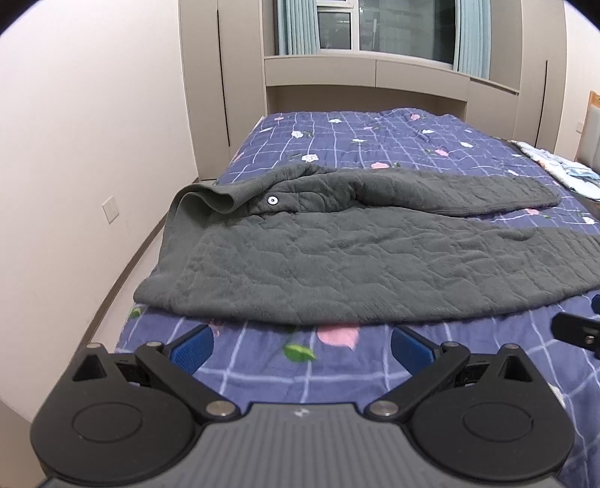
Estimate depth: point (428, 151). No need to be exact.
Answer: Estimated at 72 centimeters.
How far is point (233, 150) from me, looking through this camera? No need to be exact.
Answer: It's about 175 centimeters away.
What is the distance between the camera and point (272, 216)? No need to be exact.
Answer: Point (272, 216) sits about 39 centimeters away.
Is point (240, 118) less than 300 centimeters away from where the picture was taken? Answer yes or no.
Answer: yes
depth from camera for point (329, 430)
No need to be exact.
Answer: Close to 5 centimeters.
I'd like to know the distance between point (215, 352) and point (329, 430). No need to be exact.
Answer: It's about 21 centimeters.
